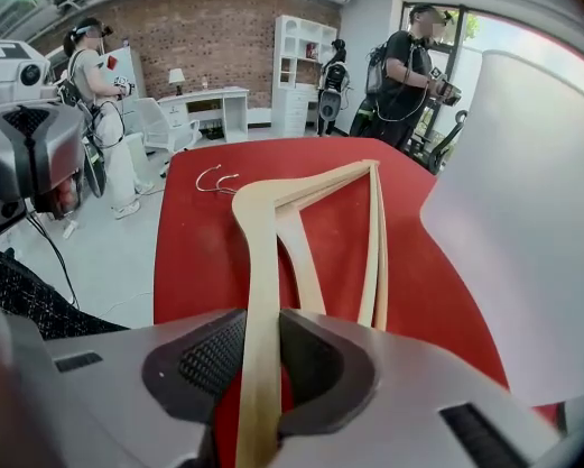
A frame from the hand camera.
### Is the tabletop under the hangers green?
No, the tabletop is red.

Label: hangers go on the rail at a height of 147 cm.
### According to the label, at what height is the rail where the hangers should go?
The rail is at a height of 147 cm.

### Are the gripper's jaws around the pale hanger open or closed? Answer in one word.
Closed

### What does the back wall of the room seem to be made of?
Brick

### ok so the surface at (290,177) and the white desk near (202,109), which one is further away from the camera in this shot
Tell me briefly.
My answer is the white desk near (202,109).

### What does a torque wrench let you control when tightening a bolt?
How much turning force is applied

